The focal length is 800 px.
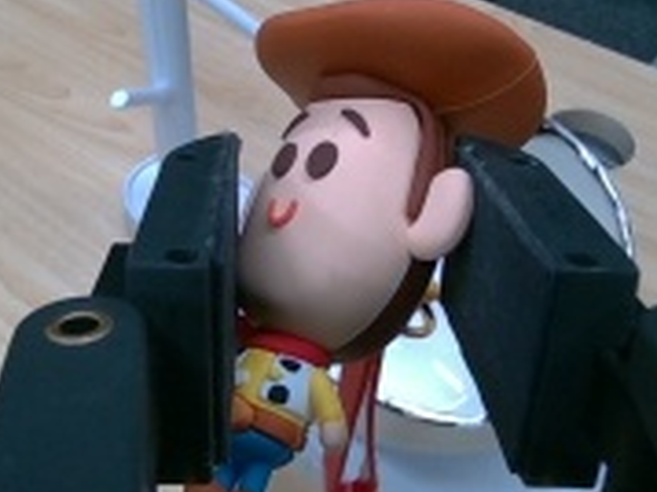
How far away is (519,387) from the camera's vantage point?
3.20 inches

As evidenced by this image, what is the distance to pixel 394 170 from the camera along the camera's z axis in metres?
0.097

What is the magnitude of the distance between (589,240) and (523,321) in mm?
10

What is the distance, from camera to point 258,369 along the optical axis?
93mm

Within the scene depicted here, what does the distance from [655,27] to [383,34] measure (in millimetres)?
1689

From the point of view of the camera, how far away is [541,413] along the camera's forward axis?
0.080 metres

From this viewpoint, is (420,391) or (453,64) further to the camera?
(420,391)

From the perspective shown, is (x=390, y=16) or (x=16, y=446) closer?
(x=16, y=446)

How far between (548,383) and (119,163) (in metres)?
0.372

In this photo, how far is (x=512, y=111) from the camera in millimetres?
104

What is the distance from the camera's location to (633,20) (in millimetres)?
1611

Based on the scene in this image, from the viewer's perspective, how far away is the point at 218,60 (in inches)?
18.89

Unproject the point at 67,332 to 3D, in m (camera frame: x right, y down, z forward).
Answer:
(-0.023, 0.008, 0.069)

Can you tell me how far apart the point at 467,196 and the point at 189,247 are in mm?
37

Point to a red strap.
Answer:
(350, 471)

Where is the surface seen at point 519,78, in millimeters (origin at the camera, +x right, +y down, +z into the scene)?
(24, -21, 99)

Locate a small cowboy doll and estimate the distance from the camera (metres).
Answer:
(350, 233), 0.095 metres

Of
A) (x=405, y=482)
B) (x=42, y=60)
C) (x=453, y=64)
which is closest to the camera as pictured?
(x=453, y=64)

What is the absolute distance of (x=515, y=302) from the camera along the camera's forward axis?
8.2 centimetres
